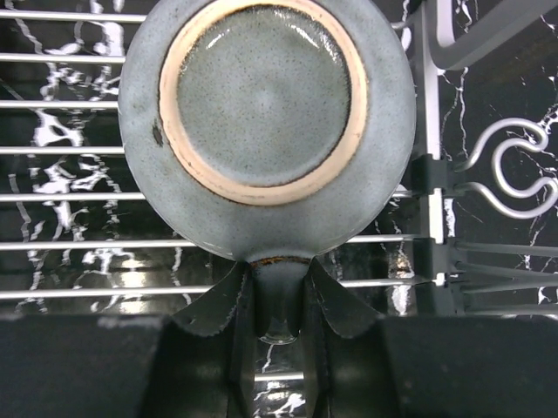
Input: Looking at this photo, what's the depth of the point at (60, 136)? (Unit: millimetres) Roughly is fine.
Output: about 211 mm
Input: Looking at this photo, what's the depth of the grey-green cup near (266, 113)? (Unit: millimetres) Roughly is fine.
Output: about 84 mm
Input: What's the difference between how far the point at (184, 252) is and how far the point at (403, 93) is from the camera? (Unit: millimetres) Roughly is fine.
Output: about 125 mm
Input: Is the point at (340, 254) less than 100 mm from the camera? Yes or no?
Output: no
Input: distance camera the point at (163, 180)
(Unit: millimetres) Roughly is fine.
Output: about 90 mm
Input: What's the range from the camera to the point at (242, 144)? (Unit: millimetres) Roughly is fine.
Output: about 85 mm
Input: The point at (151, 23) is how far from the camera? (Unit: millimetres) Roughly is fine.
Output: about 87 mm
